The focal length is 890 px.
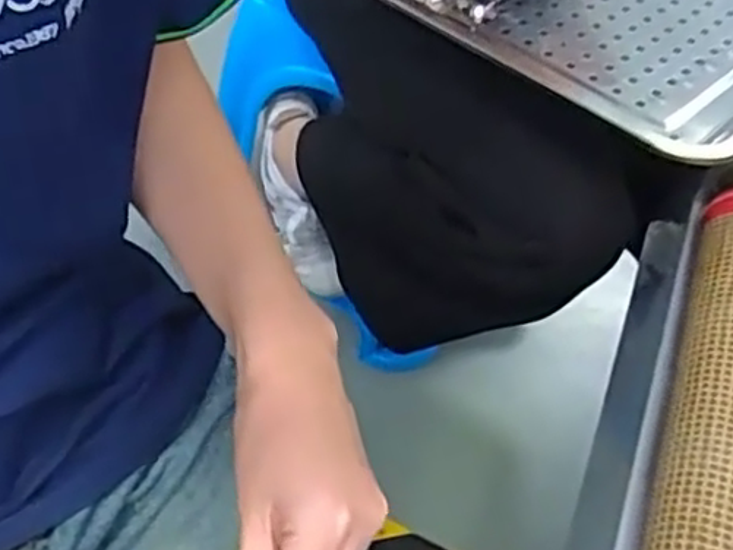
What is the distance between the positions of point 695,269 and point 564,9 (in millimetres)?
217

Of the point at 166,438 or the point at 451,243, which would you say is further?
the point at 451,243

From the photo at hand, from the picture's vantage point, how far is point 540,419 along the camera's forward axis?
1140 millimetres

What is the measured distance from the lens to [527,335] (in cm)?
122.5

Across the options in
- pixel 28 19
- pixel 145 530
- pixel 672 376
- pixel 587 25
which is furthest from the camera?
pixel 587 25

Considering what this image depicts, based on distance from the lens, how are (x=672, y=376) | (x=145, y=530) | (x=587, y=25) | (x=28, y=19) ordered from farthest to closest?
(x=587, y=25), (x=672, y=376), (x=145, y=530), (x=28, y=19)

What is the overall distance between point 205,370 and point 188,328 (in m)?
0.026

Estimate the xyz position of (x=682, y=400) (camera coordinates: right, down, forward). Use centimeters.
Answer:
(17.6, 7.0, 49.1)

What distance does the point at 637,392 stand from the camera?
0.576m

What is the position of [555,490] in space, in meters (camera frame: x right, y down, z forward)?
(0.226, 0.258, 1.053)

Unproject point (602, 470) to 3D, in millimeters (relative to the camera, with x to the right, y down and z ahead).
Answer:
(156, 130, 584)

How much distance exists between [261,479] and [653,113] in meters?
0.369

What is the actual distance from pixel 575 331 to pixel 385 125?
0.618m

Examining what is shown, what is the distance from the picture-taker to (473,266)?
2.033ft

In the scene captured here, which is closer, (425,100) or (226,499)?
(226,499)

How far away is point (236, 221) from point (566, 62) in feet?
0.981

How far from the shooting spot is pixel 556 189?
602 millimetres

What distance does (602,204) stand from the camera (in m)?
0.625

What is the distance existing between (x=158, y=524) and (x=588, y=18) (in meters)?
0.452

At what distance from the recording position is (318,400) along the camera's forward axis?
0.357 metres

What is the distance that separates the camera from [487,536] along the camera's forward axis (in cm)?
101.5

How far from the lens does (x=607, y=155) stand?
639 mm
